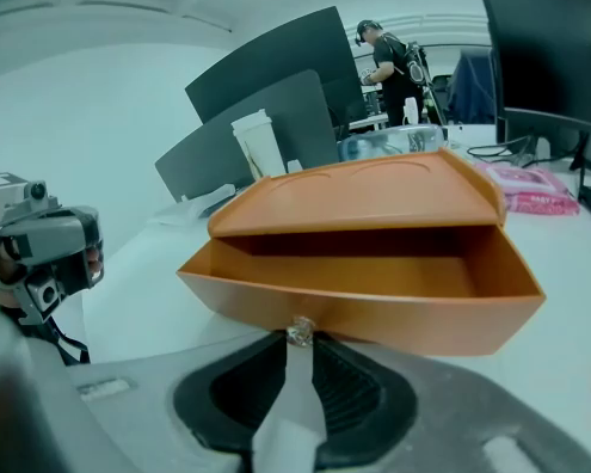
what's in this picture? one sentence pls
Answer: A wrist or hand-held gripper view of an open orange box on a white table, with a cup, a pink packet and dark monitors or panels behind it.
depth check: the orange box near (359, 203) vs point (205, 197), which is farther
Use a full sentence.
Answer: Ranking the orange box near (359, 203) and point (205, 197) by depth, the farther comes out as point (205, 197).
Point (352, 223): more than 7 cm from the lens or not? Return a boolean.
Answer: true
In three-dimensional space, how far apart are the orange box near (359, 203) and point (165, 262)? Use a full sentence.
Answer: The estimated distance from point (165, 262) to the orange box near (359, 203) is 41.7 cm.
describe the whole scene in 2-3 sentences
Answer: An orange box with its lid raised sits on a white table in front of black gripper fingers. Behind it are a white cup, a pink packet, some cables and dark screens or panels. A person in dark clothes and a cap stands in the background, and another gripper-like device is at the left edge.
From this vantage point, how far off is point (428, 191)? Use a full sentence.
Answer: The distance from the camera to point (428, 191) is 11.1 cm.
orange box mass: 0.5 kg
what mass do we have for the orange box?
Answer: 0.5 kg
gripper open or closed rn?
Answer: Looks closed or nearly closed, fingertips together
